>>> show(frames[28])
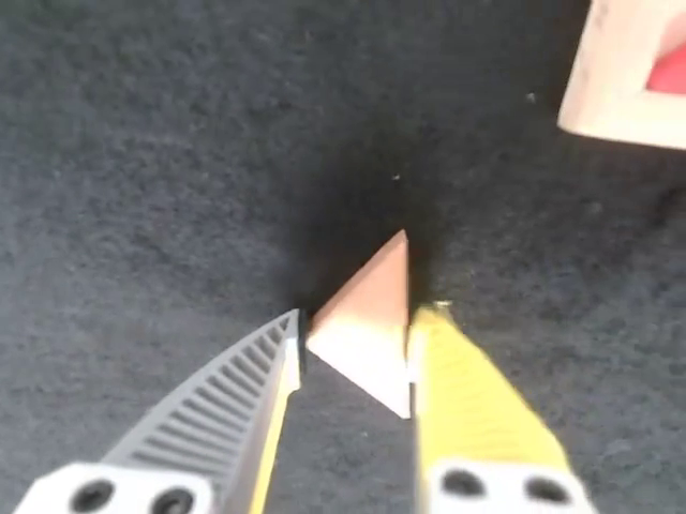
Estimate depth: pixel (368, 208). 104 millimetres
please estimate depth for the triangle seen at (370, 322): 114 millimetres
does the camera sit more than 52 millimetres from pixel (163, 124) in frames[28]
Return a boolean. true
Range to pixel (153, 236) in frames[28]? 108 millimetres
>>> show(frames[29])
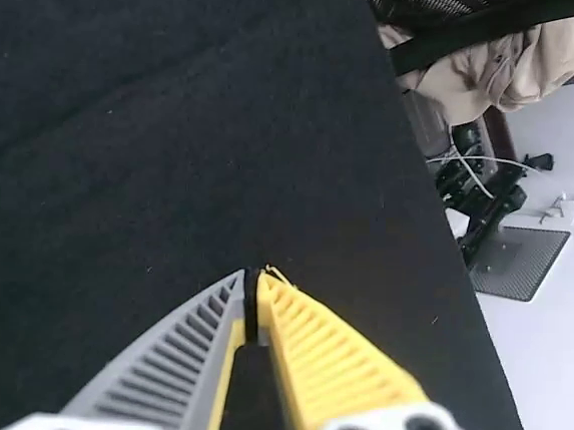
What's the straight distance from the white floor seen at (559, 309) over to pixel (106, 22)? 1141 millimetres
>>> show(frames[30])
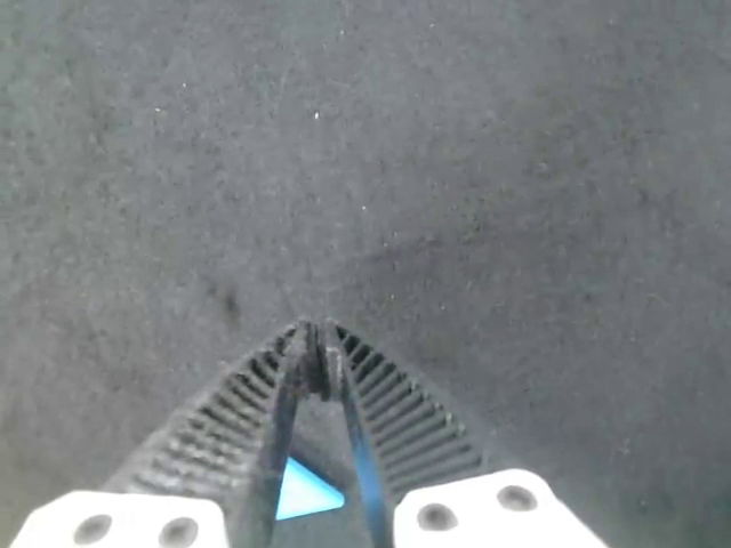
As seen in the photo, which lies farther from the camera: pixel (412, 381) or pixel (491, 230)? pixel (491, 230)
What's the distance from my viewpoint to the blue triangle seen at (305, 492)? 148 millimetres
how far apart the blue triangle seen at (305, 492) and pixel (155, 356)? 59 millimetres
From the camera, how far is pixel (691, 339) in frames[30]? 152 millimetres
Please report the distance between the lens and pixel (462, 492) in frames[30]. 77 millimetres
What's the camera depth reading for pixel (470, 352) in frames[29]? 296 millimetres
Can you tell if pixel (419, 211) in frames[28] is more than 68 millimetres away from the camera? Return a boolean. true
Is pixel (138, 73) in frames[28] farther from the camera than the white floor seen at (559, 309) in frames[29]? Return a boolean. false
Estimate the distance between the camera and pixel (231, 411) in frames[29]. 196 millimetres
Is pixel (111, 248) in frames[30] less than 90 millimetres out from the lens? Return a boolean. false
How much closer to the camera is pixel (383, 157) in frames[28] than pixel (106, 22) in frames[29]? 62 millimetres
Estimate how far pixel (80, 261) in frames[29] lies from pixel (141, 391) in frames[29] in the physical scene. 92 millimetres
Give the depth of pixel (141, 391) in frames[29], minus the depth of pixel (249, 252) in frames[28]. -25 millimetres
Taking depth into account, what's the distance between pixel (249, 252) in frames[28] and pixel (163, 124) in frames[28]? 32 millimetres
